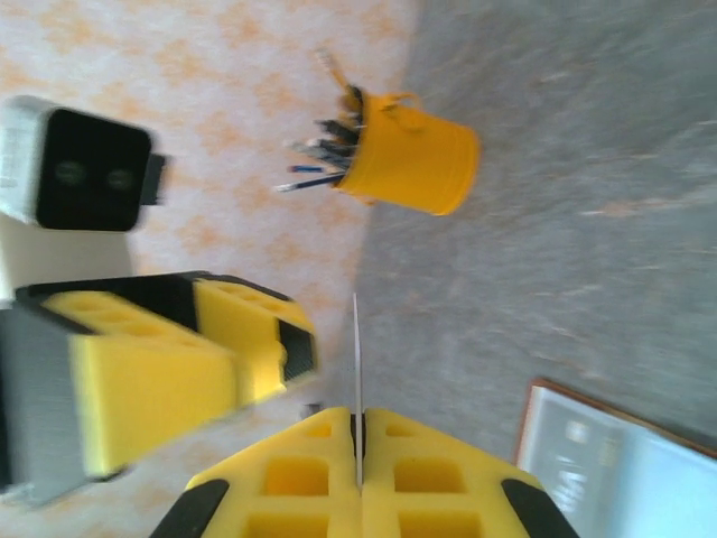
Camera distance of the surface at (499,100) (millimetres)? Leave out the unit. 391
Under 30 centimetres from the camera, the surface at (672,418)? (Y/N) Y
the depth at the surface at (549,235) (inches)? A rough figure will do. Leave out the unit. 12
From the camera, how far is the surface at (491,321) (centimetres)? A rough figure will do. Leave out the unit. 35
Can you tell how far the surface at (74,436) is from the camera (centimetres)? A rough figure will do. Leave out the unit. 11
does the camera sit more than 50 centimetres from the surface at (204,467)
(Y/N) Y
